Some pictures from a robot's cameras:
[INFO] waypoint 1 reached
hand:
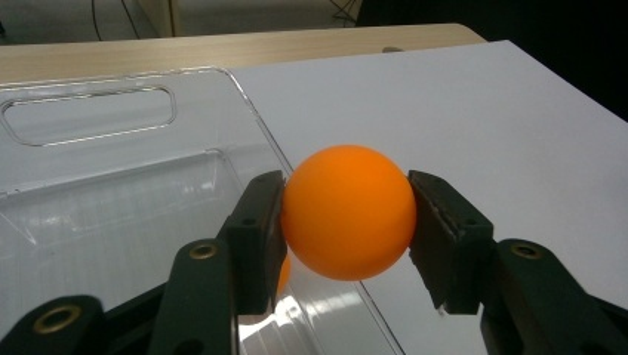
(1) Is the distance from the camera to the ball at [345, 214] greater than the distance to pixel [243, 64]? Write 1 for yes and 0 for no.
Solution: 0
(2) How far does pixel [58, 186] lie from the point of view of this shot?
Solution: 21.3 centimetres, roughly.
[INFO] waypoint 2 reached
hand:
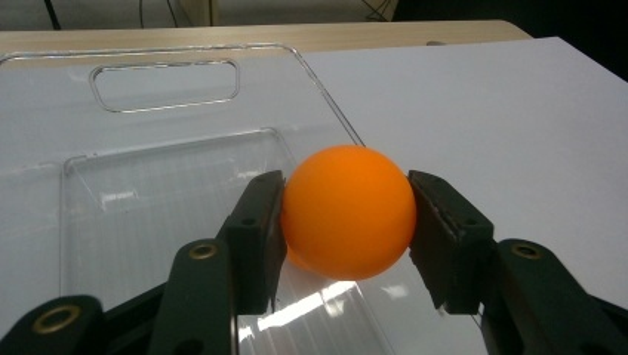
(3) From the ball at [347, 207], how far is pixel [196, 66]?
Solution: Straight line: 28.2 centimetres.
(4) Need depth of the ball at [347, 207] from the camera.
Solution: Estimated at 7.3 centimetres.
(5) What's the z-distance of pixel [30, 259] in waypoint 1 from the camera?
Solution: Looks like 18.2 centimetres.
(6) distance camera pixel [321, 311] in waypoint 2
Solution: Pixel [321, 311] in waypoint 2 sits about 18.6 centimetres away.
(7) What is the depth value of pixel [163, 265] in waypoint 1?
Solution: Roughly 19.7 centimetres from the viewpoint.
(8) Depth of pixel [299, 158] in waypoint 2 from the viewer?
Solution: Roughly 25.8 centimetres.
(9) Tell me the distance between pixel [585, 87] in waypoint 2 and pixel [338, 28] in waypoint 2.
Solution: It's about 36.0 centimetres.
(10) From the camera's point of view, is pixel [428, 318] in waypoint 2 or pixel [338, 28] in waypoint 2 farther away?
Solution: Pixel [338, 28] in waypoint 2 lies farther out.
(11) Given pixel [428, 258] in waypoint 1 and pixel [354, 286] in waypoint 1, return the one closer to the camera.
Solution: Looks like pixel [428, 258] in waypoint 1.
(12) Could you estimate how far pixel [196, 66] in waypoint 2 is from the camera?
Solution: 30.3 centimetres, roughly.
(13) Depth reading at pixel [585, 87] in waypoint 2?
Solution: About 45.1 centimetres.
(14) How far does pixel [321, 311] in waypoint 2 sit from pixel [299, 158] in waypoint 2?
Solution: Looks like 11.9 centimetres.
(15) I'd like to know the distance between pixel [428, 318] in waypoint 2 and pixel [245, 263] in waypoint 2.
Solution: Around 16.6 centimetres.
